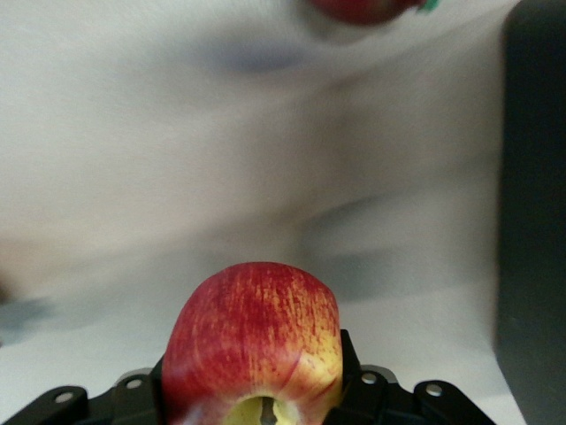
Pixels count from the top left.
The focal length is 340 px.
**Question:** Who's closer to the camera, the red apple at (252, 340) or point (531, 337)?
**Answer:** The red apple at (252, 340), I think.

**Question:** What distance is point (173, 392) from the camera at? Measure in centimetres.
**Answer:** About 11.1 centimetres from the camera.

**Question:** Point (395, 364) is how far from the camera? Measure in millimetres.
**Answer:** It's roughly 236 millimetres from the lens.

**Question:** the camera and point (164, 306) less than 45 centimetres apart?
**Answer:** yes

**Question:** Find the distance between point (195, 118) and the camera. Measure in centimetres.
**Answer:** It's 14.6 centimetres away.

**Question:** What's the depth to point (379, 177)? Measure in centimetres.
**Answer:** That's 16.1 centimetres.

